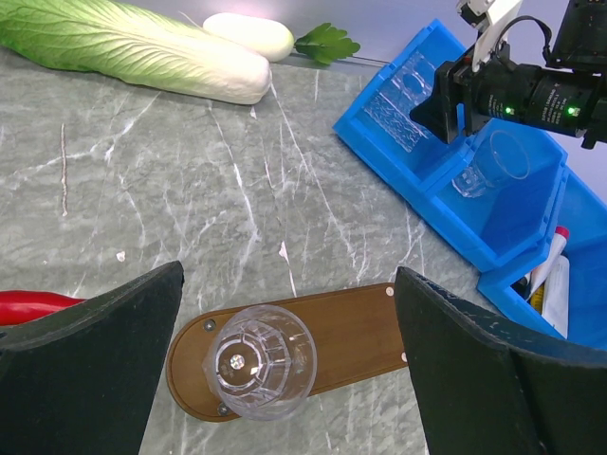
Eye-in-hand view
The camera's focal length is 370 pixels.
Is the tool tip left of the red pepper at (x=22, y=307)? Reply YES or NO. NO
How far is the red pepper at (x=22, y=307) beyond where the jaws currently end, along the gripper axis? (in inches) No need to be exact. 1
